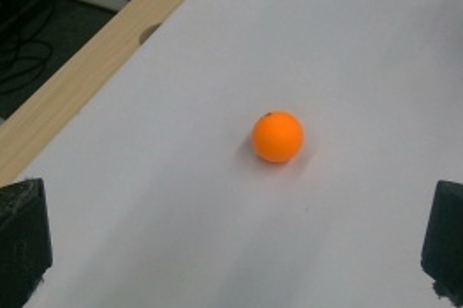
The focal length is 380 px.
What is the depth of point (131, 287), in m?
0.283
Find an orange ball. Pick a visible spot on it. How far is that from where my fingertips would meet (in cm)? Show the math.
Where the fingertips would meet: at (235, 192), depth ~ 11.4 cm
Orange ball: at (275, 132), depth ~ 29.0 cm
Ahead = object depth - fingertip depth = 29.0 - 11.4 = 17.6 cm
Right of the fingertips ~ 4.6 cm
Down from the fingertips ~ -3.4 cm
Distance = sqrt(ahead**2 + right**2 + down**2) = sqrt(17.6**2 + 4.6**2 + (-3.4)**2) = 18.5 cm
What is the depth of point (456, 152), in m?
0.294
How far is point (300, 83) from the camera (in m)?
0.361
